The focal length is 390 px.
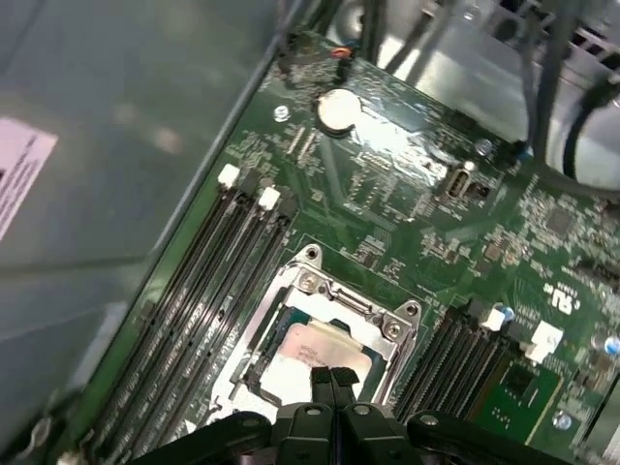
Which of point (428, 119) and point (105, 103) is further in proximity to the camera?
point (428, 119)

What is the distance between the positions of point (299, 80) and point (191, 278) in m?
0.109

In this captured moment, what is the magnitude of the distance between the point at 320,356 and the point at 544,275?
11.8 centimetres

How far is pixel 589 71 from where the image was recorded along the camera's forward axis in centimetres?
20.0

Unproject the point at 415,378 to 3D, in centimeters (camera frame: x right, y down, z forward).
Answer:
(5.2, 6.8, 18.4)

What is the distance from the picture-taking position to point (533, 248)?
18.9 centimetres

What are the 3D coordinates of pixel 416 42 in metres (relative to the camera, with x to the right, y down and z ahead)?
(0.058, -0.104, 0.205)

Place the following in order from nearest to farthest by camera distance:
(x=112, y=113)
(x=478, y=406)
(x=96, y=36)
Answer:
(x=96, y=36) < (x=112, y=113) < (x=478, y=406)

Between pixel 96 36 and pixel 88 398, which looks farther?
pixel 88 398

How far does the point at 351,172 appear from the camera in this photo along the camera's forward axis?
188mm

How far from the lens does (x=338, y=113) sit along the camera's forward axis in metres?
0.182

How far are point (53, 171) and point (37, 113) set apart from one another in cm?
1.7

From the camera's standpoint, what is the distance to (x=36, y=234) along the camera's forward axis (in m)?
0.095

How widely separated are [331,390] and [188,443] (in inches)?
2.18

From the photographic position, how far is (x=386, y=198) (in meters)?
0.188

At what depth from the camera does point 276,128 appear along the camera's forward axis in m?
0.187

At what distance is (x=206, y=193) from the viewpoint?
0.186 m
